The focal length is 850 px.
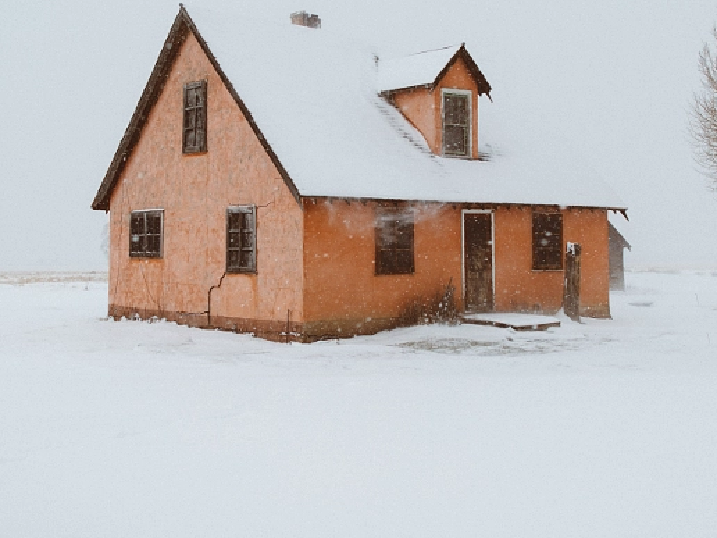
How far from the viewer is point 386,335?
1872cm

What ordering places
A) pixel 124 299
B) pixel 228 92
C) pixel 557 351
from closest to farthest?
pixel 557 351
pixel 228 92
pixel 124 299

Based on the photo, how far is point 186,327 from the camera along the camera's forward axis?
20.9 metres

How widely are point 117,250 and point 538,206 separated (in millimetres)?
11575

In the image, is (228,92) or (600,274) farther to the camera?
(600,274)

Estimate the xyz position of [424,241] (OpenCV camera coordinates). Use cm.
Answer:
(156, -65, 1994)

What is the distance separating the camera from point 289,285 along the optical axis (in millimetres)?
18199

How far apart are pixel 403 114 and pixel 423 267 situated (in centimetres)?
452

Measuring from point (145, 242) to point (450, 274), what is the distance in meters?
8.22

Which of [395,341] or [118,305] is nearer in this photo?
[395,341]

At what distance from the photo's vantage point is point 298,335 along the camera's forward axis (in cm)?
1790

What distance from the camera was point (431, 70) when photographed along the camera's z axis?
2106cm

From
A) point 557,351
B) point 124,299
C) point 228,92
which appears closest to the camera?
point 557,351

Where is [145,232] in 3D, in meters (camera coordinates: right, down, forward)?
(-5.60, -0.97, 22.80)

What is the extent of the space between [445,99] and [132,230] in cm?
913

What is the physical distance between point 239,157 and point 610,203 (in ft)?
34.0

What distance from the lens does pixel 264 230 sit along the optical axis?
1880 cm

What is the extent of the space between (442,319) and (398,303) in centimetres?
134

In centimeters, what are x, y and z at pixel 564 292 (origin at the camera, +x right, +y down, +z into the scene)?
(554, 64, 2249)

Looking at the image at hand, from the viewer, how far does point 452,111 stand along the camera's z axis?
21.6 metres

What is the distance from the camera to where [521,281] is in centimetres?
2186

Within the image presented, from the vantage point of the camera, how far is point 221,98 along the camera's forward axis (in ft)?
65.5
